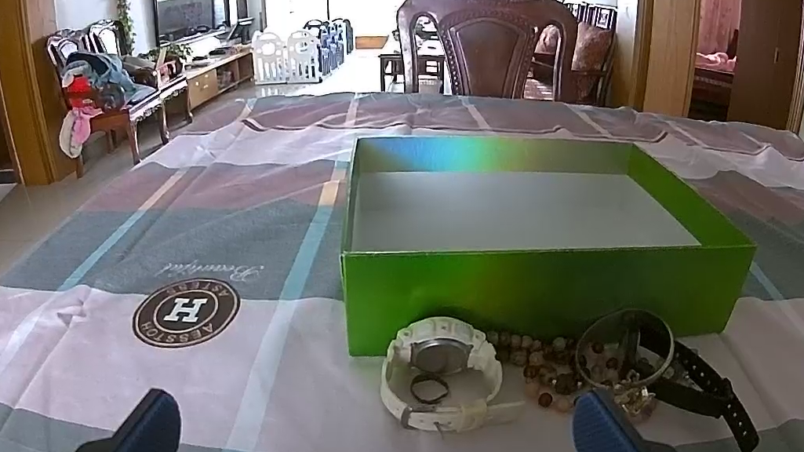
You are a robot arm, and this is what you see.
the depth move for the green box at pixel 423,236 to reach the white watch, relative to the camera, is closer
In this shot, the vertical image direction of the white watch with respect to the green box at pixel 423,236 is down.
